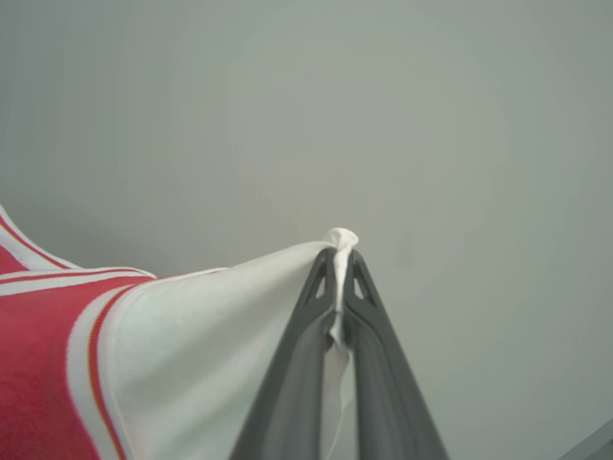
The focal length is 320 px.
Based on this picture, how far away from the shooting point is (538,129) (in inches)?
11.09

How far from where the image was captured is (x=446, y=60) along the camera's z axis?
0.927 ft

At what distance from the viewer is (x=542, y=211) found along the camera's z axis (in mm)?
298

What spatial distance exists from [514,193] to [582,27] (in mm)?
159

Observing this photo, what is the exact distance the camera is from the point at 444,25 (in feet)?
0.911

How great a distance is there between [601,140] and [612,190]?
2.05 inches

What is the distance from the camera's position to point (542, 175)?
290 millimetres

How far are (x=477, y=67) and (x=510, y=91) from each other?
3.8 centimetres

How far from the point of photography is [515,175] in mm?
294

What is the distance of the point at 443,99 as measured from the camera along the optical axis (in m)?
0.290

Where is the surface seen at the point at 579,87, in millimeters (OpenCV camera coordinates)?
(253, -132, 268)

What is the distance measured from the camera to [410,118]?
301 mm

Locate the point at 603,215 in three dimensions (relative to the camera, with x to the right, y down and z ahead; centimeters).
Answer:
(29.7, -1.4, 28.9)

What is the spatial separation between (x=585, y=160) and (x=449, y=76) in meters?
0.155

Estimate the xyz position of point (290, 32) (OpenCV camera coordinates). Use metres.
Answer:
(-0.016, -0.195, 0.308)

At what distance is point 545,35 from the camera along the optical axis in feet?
0.863

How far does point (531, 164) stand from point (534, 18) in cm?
13.2

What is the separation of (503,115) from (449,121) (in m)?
0.050
